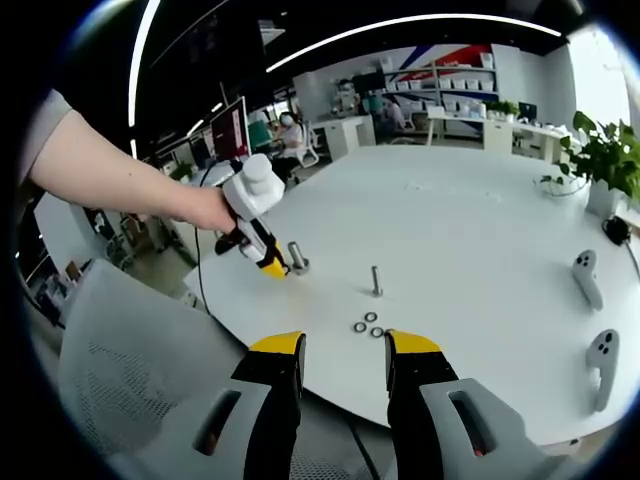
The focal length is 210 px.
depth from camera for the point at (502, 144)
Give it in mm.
1819 millimetres.
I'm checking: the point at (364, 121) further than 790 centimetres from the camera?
No.
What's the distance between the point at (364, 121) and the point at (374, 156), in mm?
3021 millimetres.
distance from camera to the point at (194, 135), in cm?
387.1 centimetres.
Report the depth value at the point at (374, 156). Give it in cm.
97.0 centimetres.
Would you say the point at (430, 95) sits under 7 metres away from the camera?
Yes.
